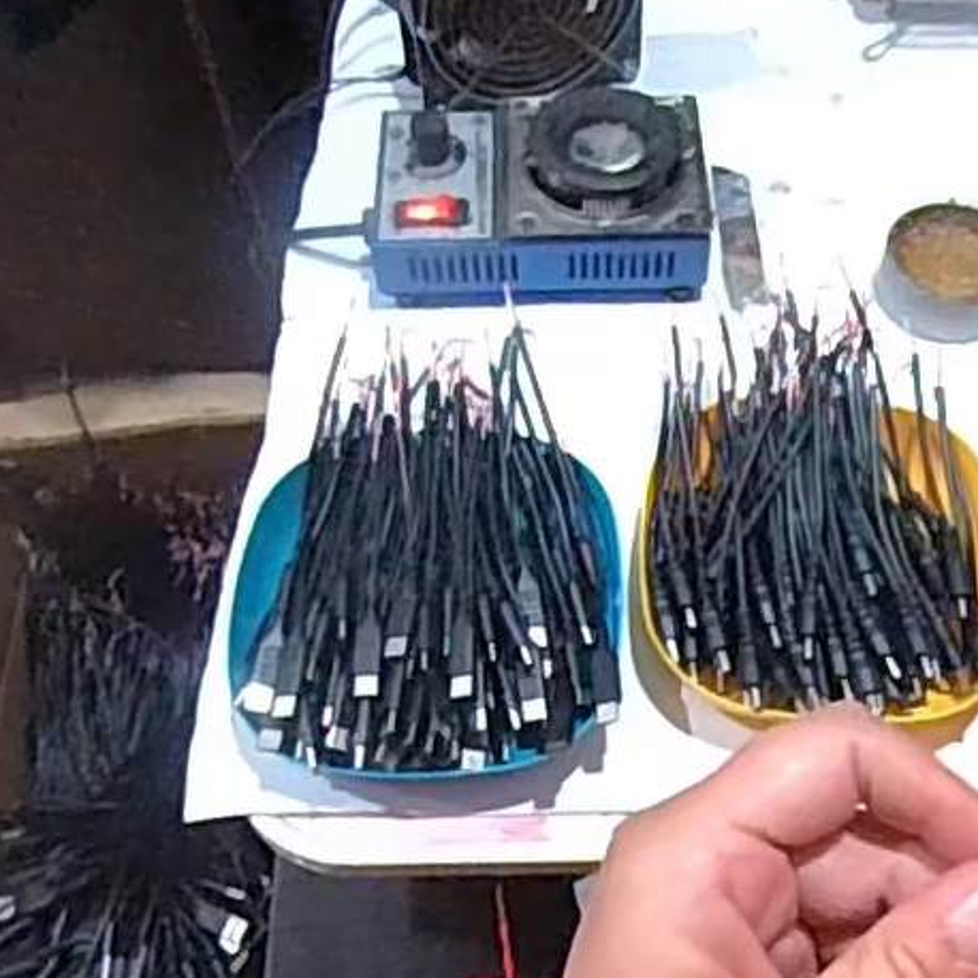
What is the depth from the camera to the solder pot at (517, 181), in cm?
56.8
